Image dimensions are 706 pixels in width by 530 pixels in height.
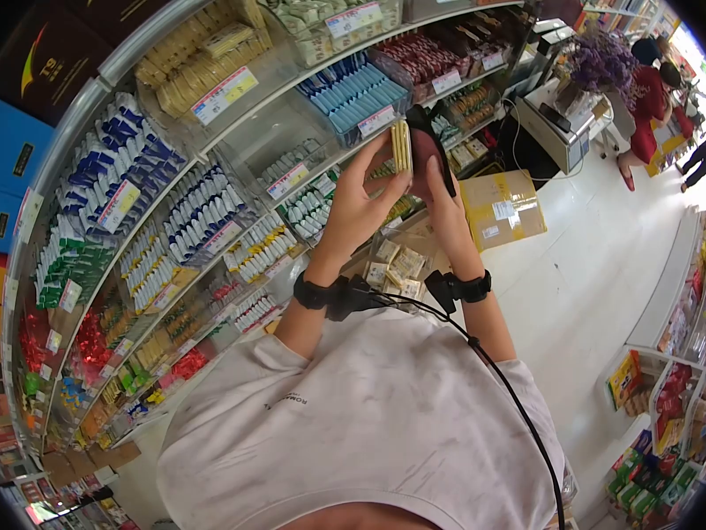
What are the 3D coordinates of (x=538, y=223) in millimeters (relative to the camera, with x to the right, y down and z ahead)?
(826, -190, 994)

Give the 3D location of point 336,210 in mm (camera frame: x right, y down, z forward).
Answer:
(-19, -63, 307)

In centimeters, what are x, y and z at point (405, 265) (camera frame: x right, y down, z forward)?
(20.9, 0.0, 107.6)

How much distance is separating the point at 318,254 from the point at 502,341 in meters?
0.31

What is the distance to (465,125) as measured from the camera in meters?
0.90

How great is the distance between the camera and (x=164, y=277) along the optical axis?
599 millimetres

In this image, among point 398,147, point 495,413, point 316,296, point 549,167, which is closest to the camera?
point 495,413

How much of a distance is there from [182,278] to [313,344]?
18.70 inches

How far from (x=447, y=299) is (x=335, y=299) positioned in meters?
0.17

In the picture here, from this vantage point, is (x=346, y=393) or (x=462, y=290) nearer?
(x=346, y=393)

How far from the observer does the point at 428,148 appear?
0.30 metres

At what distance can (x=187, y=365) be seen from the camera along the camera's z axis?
3.649 ft

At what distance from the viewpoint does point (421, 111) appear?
0.927ft

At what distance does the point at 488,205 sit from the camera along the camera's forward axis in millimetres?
1015

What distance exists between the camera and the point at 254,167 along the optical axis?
0.88 m

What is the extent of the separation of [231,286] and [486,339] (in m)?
1.07

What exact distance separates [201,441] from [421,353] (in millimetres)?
339

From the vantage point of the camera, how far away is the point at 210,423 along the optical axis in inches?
7.44

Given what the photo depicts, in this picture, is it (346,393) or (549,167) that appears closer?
(346,393)

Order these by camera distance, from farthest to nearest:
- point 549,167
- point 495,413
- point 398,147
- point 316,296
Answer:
1. point 549,167
2. point 316,296
3. point 398,147
4. point 495,413

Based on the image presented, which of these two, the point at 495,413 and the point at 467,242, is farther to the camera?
the point at 467,242

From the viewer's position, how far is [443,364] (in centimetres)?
34.8

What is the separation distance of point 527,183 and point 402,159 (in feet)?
3.38
